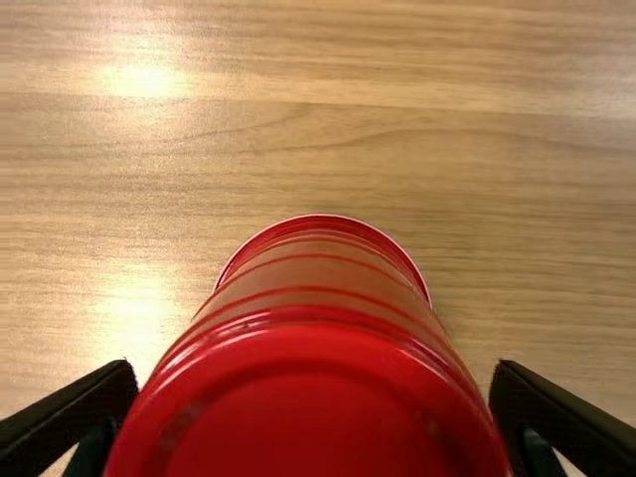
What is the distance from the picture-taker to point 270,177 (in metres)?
0.166

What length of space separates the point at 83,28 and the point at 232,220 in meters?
0.105

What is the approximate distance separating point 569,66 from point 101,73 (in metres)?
0.199

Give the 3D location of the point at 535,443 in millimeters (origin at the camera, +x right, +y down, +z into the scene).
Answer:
(41, 37, 70)

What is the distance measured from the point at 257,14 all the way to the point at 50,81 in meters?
0.095

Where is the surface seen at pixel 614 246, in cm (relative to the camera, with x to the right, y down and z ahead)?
(12.9, 0.3, 16.3)

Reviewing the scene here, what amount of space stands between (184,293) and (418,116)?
0.127m

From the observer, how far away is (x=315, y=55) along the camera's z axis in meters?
0.163

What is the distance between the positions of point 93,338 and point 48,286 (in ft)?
0.101

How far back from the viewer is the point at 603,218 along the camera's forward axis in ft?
0.533

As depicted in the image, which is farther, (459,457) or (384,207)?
(384,207)

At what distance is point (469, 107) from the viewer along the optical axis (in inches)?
6.37

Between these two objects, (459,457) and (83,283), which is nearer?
(459,457)

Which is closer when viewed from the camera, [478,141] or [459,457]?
[459,457]

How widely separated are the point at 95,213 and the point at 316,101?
108 millimetres

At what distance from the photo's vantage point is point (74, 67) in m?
0.166

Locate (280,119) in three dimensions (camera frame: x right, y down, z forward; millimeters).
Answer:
(-13, -51, 164)

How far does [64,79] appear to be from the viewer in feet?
0.545

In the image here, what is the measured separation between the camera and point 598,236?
0.534 ft

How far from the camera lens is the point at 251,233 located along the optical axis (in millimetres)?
167

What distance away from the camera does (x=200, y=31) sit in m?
0.164
